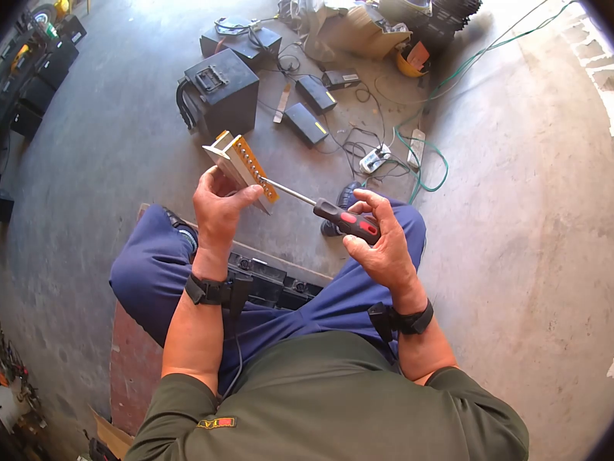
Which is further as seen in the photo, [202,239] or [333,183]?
[333,183]

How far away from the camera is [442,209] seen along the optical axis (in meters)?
0.86

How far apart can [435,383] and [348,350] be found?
0.496ft

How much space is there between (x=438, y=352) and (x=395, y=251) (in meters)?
0.20

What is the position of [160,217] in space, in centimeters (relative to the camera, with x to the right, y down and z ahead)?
(-37.2, -3.4, 51.5)

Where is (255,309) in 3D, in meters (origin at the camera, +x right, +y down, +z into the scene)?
(-0.104, 0.159, 0.451)

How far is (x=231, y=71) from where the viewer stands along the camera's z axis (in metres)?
0.58

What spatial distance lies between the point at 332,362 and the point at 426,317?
0.16m

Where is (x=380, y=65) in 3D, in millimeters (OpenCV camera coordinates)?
(424, -950, 1066)

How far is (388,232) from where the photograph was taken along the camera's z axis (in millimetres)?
301

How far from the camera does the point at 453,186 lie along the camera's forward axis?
2.734ft

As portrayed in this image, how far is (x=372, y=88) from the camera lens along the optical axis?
106.6 centimetres

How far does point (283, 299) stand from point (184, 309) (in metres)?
0.31

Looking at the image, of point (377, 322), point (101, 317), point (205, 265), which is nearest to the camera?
point (205, 265)

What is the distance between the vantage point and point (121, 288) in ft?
0.95

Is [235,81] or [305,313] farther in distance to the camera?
[235,81]

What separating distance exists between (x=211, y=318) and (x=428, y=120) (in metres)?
1.35

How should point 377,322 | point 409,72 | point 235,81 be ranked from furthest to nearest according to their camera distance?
1. point 409,72
2. point 235,81
3. point 377,322

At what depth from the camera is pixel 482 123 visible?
702 mm

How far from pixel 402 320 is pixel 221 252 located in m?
0.29

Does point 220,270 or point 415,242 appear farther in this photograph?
point 415,242

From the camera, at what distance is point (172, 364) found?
0.872ft

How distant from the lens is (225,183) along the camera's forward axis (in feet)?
1.27
